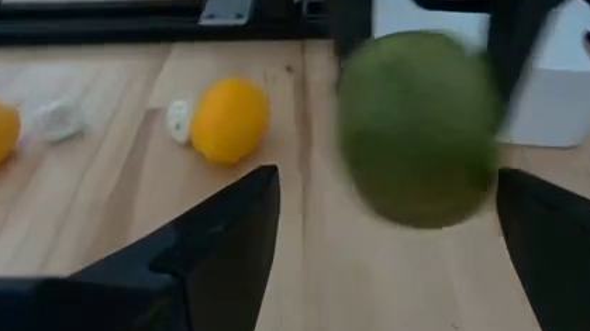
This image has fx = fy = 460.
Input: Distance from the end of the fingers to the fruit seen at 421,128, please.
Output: around 20 millimetres
